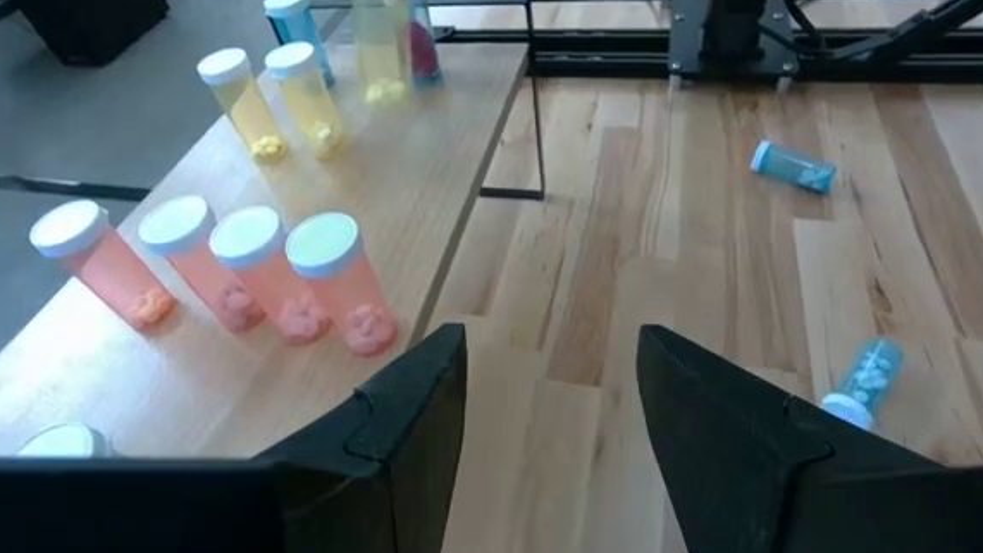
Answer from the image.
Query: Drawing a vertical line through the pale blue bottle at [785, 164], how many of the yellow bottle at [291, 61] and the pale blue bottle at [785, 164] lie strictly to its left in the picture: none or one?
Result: One
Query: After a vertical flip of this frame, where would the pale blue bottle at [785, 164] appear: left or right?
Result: Right
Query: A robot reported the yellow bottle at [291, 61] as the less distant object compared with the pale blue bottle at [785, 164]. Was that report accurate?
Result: Yes
